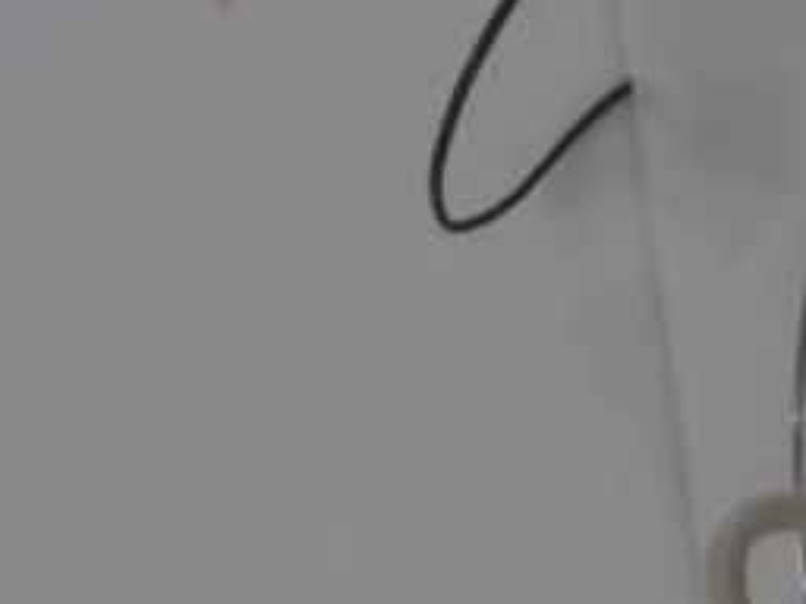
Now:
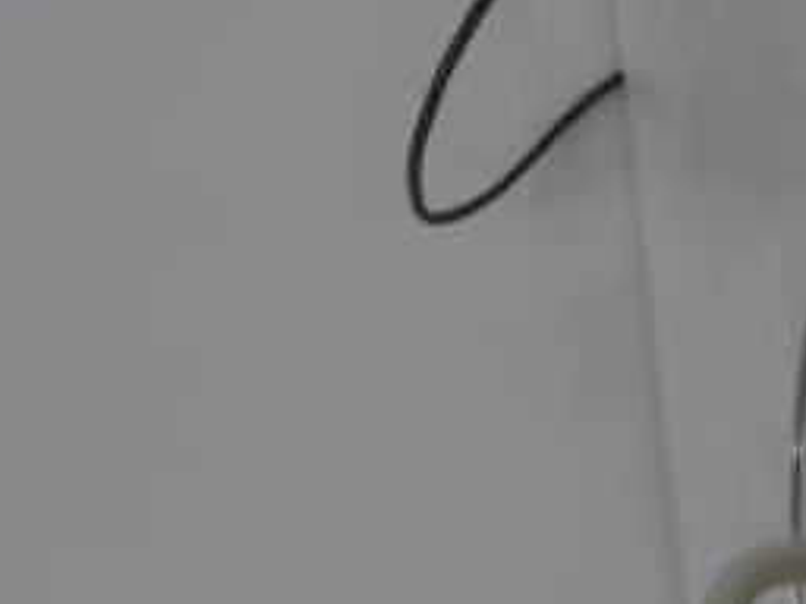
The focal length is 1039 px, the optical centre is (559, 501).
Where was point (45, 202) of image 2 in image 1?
[90, 214]
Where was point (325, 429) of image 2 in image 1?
[355, 423]
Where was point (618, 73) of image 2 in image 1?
[626, 83]
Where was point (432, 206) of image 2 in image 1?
[453, 213]
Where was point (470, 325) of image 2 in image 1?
[490, 323]
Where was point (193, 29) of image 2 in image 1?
[226, 49]
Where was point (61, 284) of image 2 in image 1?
[105, 290]
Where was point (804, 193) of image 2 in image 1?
[799, 186]
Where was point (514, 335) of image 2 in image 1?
[532, 331]
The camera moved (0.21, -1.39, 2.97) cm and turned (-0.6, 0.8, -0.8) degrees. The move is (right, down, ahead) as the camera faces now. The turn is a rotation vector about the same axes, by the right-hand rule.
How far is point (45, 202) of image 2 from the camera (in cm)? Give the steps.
Same point in image 1: (90, 214)
Lens distortion: small
With the camera's turn undone = (90, 214) rotated by (0.6, -0.8, 0.8) degrees = (75, 194)
Shift in x = 75 − 45 = 30 px
Pixels from centre = 75 − 559 = -484 px
Depth = (focal length × move right − pixels from centre × move ahead) ÷ shift = (1039 × 0.21 − (-484) × 2.97) ÷ 30 = (218.19 − (-1437.48)) ÷ 30 = 1655.67 ÷ 30 = 55.2 cm
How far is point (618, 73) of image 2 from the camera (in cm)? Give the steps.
Same point in image 1: (626, 83)
Lens distortion: small
With the camera's turn undone = (626, 83) rotated by (0.6, -0.8, 0.8) degrees = (618, 72)
Shift in y = 72 − 73 = -1 px, too small to triangulate
Depth by eye ≈ 59.0 cm
